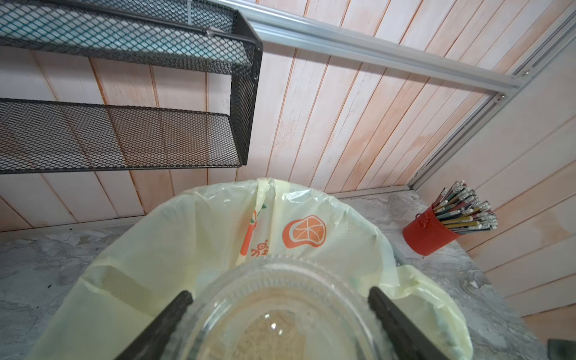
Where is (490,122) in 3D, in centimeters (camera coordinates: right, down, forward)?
(59.6, -16.5, 57.6)

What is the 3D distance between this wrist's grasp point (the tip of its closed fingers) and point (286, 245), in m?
0.139

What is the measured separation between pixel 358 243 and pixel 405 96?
0.425 metres

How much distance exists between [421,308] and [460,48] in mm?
513

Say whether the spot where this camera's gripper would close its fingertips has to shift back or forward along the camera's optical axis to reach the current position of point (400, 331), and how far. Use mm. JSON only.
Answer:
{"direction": "back", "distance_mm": 26}

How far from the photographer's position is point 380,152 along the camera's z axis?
0.586 metres

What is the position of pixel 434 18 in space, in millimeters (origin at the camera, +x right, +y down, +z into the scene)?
(274, -279, 362)

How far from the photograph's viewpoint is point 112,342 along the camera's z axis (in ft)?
0.373

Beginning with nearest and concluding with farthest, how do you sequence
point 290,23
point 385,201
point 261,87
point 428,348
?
point 428,348, point 290,23, point 261,87, point 385,201

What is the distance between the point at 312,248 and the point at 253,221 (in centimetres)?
7.9

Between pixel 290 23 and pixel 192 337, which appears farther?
pixel 290 23

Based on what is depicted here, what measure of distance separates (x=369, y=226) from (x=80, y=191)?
484 mm

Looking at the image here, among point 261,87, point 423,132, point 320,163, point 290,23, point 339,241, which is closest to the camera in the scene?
point 339,241

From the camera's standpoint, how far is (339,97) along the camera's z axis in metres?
0.415

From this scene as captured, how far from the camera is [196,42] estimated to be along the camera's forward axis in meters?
0.157

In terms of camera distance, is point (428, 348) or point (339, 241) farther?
point (339, 241)

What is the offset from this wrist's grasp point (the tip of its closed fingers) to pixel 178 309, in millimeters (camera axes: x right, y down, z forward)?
(-42, -4, -15)

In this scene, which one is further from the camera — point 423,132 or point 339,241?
point 423,132

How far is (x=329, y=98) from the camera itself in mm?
409

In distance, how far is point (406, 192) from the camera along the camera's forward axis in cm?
72.6

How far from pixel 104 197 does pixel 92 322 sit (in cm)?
37.4

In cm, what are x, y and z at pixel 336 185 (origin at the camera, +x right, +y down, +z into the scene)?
(16.8, 0.5, 62.9)

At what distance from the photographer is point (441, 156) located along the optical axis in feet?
2.222

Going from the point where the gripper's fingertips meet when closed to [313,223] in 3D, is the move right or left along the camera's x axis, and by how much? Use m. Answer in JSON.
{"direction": "right", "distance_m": 0.033}

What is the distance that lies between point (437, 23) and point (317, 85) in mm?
241

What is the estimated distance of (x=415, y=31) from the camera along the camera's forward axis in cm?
36.7

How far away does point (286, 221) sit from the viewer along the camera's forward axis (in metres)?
0.214
